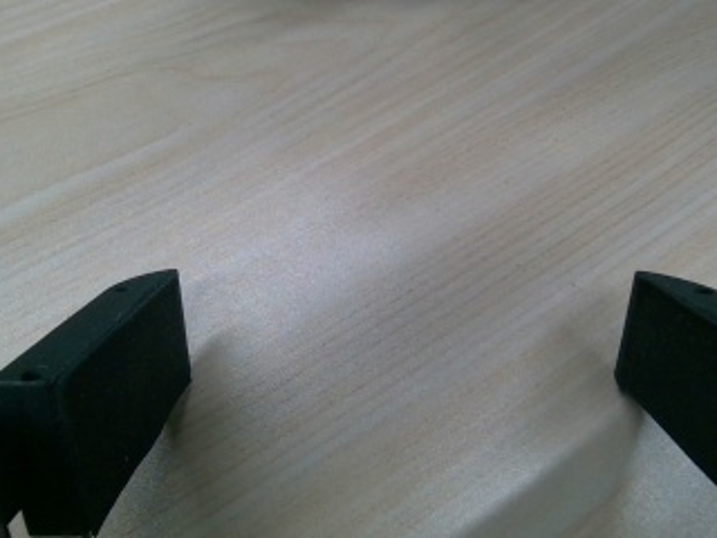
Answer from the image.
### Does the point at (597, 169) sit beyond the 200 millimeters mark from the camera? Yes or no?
no

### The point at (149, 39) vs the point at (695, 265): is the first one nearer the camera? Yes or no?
no

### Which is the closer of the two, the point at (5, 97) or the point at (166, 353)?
the point at (166, 353)

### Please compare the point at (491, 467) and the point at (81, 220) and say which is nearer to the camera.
the point at (491, 467)

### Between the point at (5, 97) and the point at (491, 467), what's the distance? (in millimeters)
209 millimeters

